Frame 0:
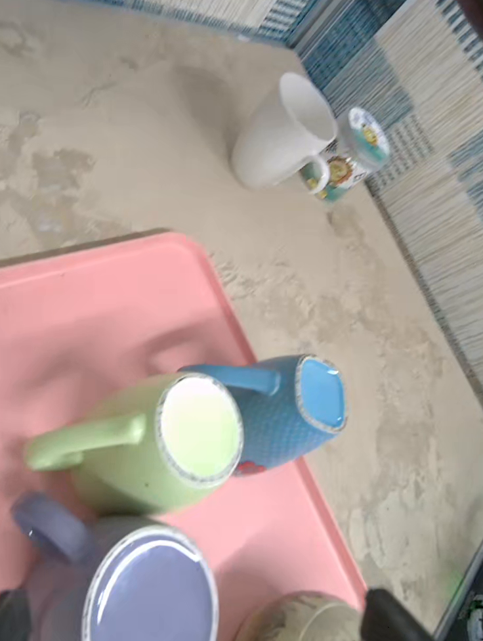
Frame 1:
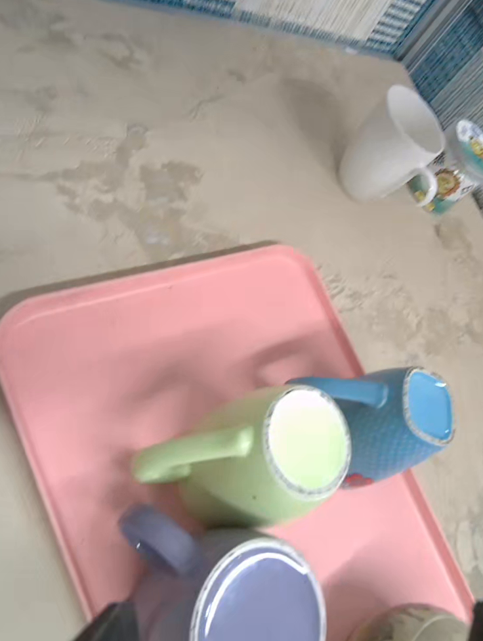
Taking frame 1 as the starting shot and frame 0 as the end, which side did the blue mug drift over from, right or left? right
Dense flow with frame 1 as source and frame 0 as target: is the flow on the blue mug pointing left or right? left
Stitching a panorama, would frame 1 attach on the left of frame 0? yes
